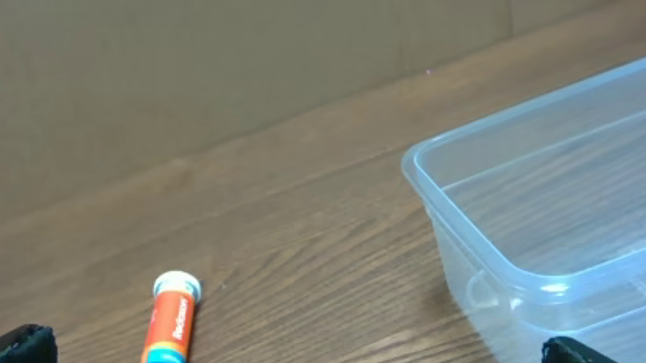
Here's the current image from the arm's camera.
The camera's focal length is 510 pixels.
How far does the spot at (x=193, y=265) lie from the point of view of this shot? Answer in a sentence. Along the camera's viewing axis, the spot at (x=193, y=265) is 42.0 centimeters out.
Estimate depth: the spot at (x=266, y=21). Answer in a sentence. The spot at (x=266, y=21) is at a depth of 56.6 centimeters.
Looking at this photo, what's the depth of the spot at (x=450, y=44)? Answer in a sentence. Relative to the camera, the spot at (x=450, y=44) sits at a depth of 63.5 centimeters.
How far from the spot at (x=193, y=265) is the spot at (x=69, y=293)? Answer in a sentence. A string stretched from the spot at (x=69, y=293) to the spot at (x=193, y=265) would measure 11.8 centimeters.
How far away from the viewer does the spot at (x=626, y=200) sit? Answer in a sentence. Seen from the camera, the spot at (x=626, y=200) lies at a depth of 36.2 centimeters.
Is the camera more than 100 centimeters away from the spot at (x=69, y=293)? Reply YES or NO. NO
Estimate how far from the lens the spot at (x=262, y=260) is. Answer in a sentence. From the lens, the spot at (x=262, y=260) is about 40.3 centimeters away.
